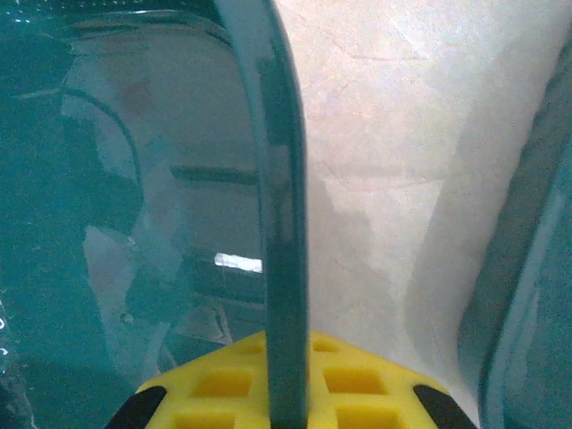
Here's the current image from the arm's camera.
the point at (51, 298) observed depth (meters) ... 0.167
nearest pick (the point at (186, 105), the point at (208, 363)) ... point at (208, 363)
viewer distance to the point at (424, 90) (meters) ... 0.157
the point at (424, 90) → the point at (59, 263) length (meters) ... 0.187
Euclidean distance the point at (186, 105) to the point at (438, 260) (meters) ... 0.134
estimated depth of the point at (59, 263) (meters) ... 0.165
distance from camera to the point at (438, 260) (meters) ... 0.164
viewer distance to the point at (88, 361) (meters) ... 0.166
